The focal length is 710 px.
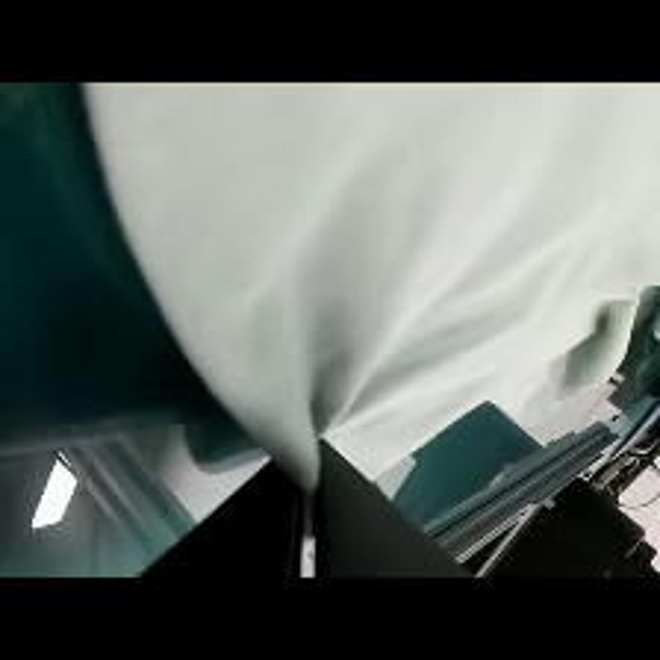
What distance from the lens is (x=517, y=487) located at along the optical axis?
0.546m

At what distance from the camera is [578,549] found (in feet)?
1.911

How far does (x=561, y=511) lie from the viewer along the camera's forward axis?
0.592 meters

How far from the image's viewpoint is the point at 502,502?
526mm

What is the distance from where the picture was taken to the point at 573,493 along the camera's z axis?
604 millimetres

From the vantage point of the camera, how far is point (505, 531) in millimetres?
551

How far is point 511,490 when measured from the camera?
0.538 metres

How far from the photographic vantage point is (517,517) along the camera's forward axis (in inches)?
21.33

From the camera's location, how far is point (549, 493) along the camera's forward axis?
0.573m
